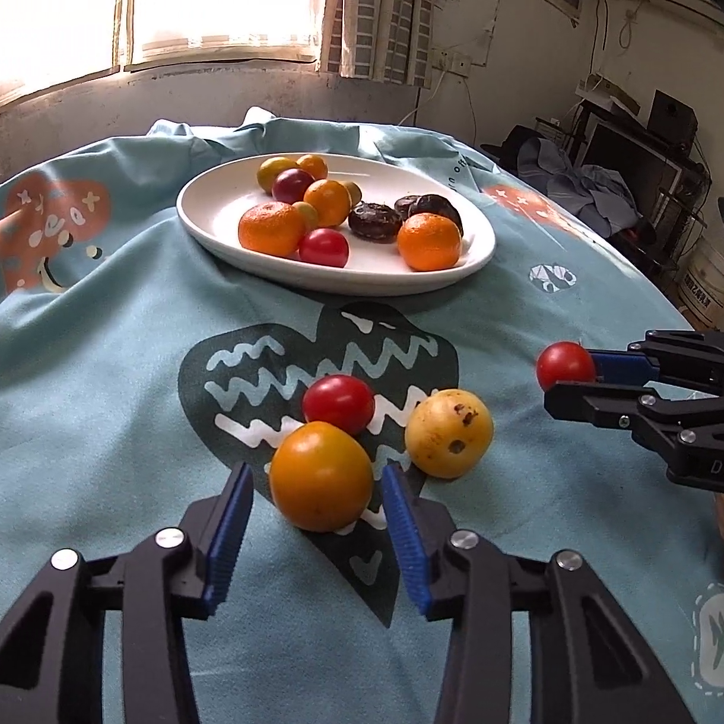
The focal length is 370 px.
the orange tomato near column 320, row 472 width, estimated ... 3.8 cm
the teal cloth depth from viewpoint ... 13.7 cm
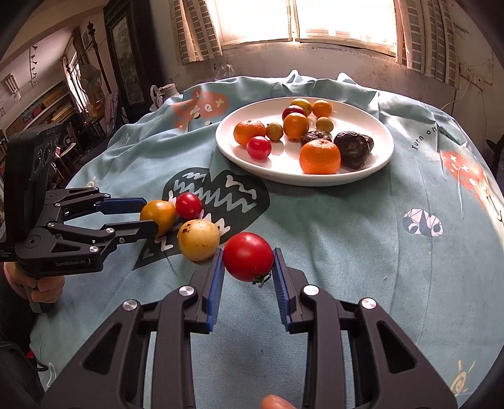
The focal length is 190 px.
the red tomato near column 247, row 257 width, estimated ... 2.9 cm
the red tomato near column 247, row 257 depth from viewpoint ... 10.5 cm
